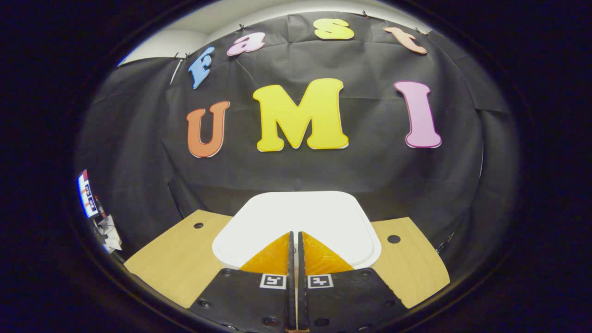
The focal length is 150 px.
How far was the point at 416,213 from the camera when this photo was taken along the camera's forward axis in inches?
19.29

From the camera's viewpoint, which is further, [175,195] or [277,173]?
[175,195]

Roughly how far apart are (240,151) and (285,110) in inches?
10.59

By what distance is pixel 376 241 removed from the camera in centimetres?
13.8

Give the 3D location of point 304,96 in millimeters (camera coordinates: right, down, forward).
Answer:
(25, -308, 481)

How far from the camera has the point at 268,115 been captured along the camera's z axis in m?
0.530

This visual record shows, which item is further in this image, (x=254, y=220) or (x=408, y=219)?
(x=408, y=219)

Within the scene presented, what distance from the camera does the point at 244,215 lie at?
22.9 cm

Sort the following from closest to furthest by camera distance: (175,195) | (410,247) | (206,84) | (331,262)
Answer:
(331,262) → (410,247) → (206,84) → (175,195)

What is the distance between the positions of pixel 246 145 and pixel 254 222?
44.4 centimetres

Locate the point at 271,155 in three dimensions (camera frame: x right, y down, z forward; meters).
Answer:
(-0.103, -0.070, 0.570)

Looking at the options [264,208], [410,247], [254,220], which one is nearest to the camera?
[254,220]

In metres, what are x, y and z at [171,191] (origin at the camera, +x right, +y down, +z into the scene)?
(-0.871, 0.158, 0.736)

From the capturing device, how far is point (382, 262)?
13.04 inches

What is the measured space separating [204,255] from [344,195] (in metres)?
0.554

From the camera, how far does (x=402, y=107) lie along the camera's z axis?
383 mm

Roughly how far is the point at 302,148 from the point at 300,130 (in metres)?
0.077

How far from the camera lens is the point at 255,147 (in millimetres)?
579

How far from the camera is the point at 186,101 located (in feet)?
1.972

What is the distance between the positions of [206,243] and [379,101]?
3.033ft

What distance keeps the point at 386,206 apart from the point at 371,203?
7.7 centimetres

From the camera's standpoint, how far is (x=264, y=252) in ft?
0.341

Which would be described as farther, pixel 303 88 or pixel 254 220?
pixel 303 88
